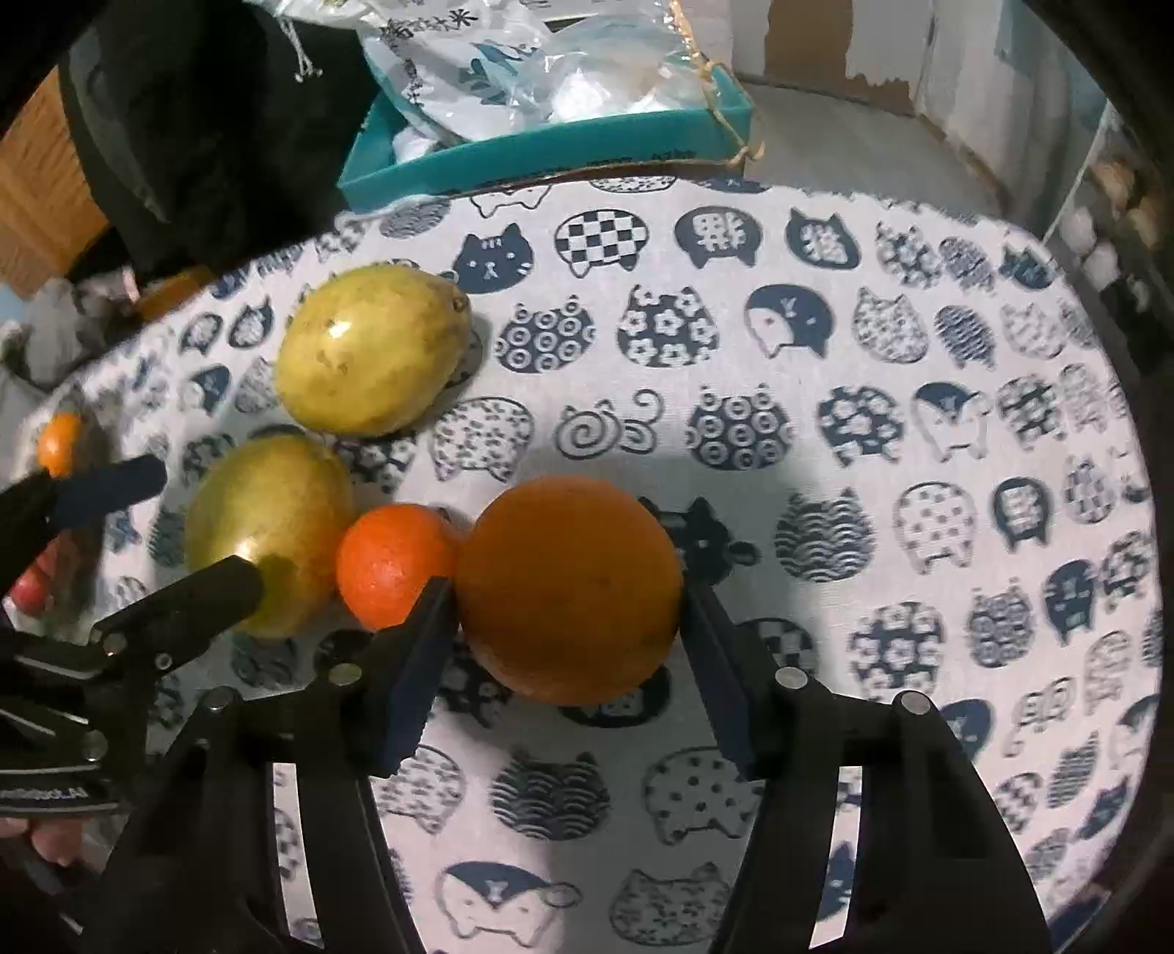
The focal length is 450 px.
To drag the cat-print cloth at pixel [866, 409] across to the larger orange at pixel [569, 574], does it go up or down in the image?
down
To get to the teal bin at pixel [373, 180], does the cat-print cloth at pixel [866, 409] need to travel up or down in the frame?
up
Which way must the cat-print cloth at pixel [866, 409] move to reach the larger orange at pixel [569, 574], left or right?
left
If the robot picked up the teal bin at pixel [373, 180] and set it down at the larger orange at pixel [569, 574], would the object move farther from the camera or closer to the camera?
closer
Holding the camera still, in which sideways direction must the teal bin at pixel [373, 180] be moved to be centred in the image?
right
